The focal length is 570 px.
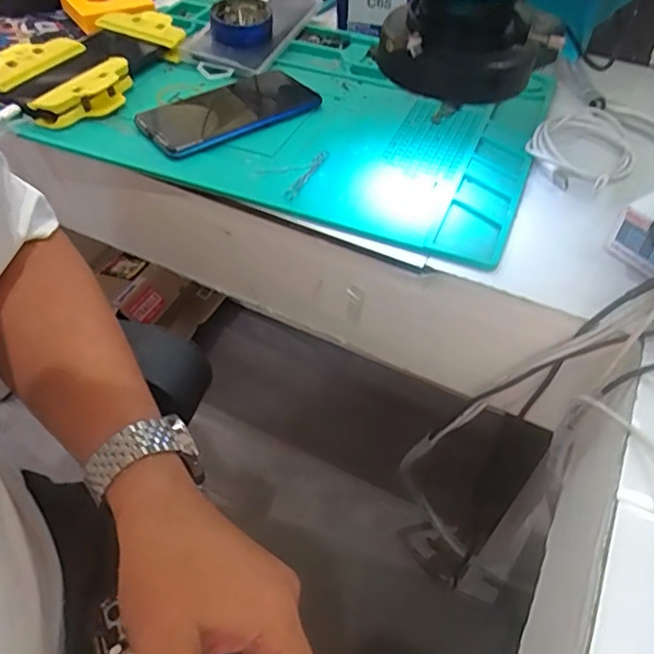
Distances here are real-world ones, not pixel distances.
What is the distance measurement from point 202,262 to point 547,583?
35.5 centimetres

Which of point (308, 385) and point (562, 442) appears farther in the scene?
point (308, 385)

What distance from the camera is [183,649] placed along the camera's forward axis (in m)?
0.27

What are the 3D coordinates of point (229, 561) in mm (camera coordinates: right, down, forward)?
(-49, 117, 286)

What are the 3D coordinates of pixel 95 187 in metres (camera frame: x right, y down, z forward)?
(-0.205, -0.123, 0.498)

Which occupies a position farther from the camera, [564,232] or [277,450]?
[277,450]

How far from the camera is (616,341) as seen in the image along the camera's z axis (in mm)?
348

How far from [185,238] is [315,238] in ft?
0.46

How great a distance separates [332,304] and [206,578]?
0.23m

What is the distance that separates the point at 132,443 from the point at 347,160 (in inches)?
10.83

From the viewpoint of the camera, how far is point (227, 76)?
1.767 ft

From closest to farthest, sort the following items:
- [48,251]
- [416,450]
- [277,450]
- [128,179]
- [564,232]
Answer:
[48,251] → [564,232] → [128,179] → [416,450] → [277,450]

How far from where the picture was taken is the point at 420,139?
1.581 ft

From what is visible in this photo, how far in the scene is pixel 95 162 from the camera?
47.3 centimetres

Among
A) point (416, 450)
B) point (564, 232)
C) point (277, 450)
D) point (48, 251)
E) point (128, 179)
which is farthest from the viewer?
point (277, 450)

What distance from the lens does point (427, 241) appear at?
0.38 meters

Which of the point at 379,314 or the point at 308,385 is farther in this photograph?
the point at 308,385

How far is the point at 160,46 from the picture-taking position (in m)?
0.55

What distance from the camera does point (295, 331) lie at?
4.341 ft

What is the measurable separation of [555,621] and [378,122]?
392mm

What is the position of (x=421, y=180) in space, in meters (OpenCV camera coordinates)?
(0.072, -0.112, 0.436)

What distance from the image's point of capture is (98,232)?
1.764 feet

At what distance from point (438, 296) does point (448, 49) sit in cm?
15.3
